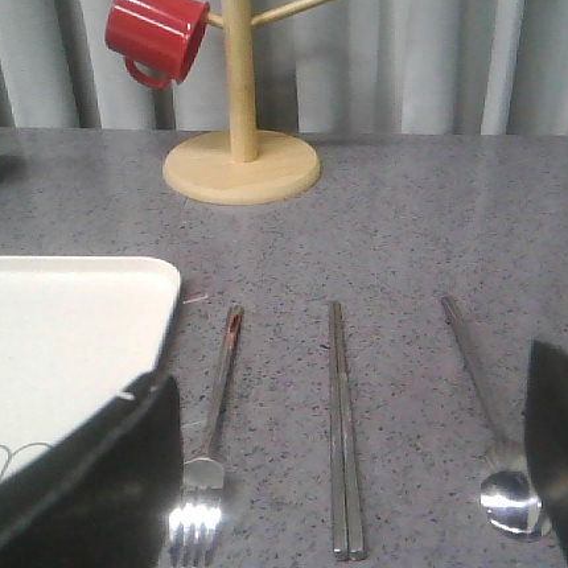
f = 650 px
- If this photo were mirrored by mistake, on which side of the silver fork seen at x=194, y=518 would the spoon seen at x=511, y=502 appear, left or right?
= left
- If a robot used the silver fork seen at x=194, y=518's position as its estimate of where the spoon seen at x=511, y=502 is, which way would that estimate be off in the image, right or left?
= left
